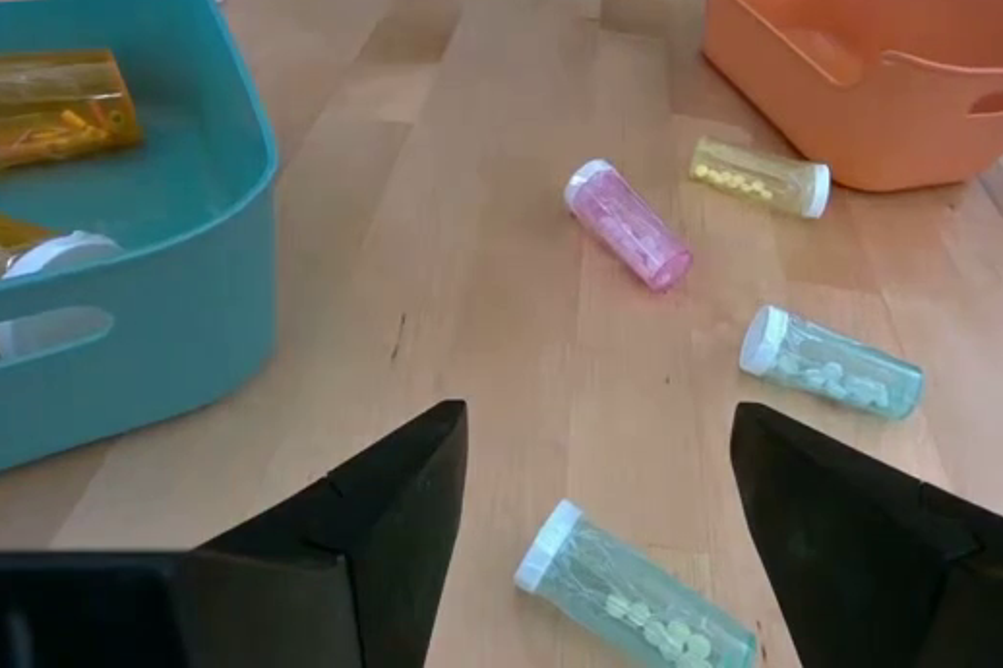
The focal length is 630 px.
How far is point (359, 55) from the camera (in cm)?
38.1
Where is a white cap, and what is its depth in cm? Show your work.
Pixel: (562, 521)
Edges: (520, 587), (572, 504)
Apparent size = √((572 − 520)² + (587 − 504)²) = 98 px
Physical size ≈ 2.7 cm
Distance = focal length × physical size / apparent size = 630 × 2.7 / 98 = 17.4 cm
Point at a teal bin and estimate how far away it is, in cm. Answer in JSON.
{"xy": [175, 194], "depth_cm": 27.3}
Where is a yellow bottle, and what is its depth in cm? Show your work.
Pixel: (31, 107)
Edges: (26, 55), (31, 164)
Apparent size = √((31 − 26)² + (164 − 55)²) = 109 px
Physical size ≈ 4.3 cm
Distance = focal length × physical size / apparent size = 630 × 4.3 / 109 = 24.9 cm
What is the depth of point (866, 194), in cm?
35.9
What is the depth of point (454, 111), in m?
0.354
